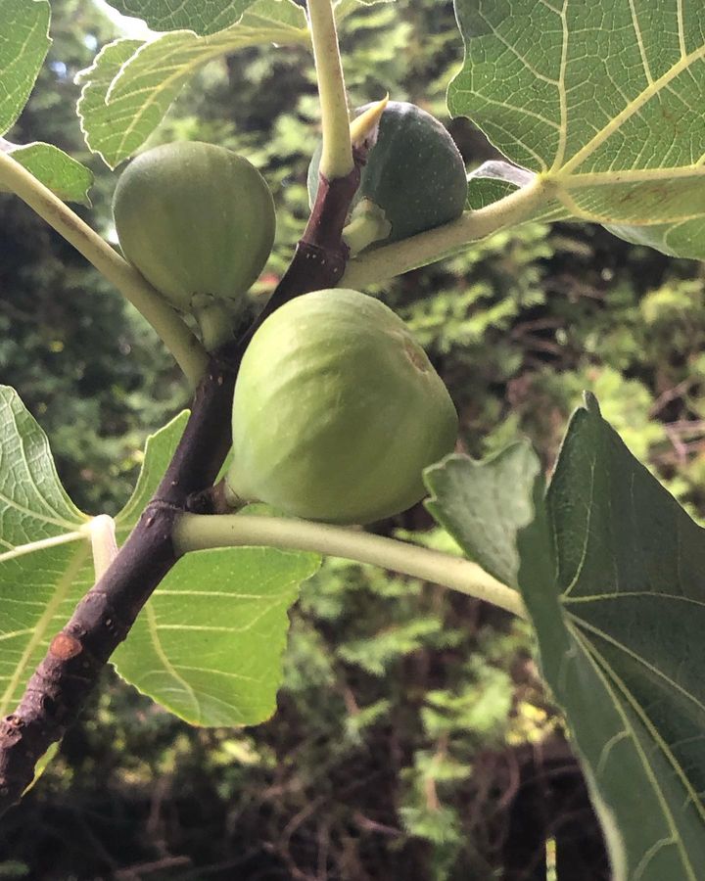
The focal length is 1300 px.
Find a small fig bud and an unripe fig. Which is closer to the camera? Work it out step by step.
Small fig bud: at (404, 177), depth ≈ 26.7 cm
Unripe fig: at (336, 412), depth ≈ 22.7 cm
Compare the depths: 22.7 < 26.7
Answer: unripe fig
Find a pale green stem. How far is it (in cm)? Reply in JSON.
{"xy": [344, 546], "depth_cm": 22.5}
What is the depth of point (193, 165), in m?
0.258
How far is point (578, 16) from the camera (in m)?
0.245
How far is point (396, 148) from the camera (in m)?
0.274
